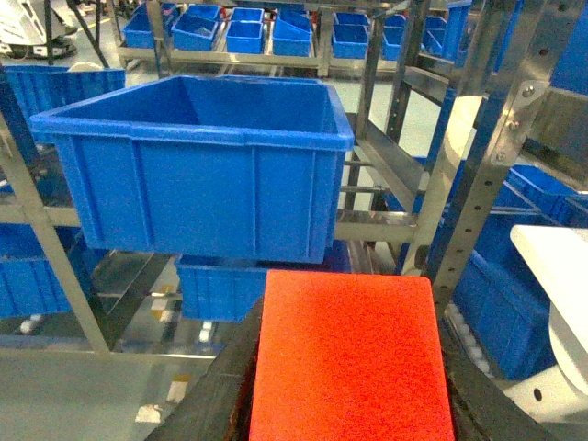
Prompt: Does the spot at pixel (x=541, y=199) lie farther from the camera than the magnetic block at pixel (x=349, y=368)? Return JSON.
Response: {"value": true}

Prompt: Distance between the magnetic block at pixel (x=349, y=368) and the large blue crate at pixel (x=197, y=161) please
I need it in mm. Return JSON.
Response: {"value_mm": 375}

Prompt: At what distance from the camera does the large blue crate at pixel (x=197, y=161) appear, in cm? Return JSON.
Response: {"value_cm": 40.6}

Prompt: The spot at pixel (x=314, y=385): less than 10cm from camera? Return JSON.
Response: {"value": true}

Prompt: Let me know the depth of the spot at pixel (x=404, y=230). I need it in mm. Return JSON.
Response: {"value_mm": 626}

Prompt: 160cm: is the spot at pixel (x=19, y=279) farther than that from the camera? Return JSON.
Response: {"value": false}

